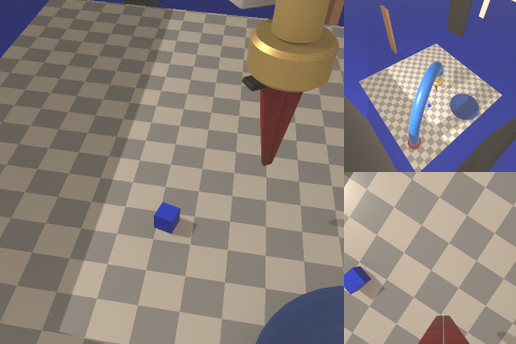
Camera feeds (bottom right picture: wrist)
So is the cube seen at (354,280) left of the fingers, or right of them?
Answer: left
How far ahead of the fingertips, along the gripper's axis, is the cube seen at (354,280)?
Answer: 5.4 centimetres
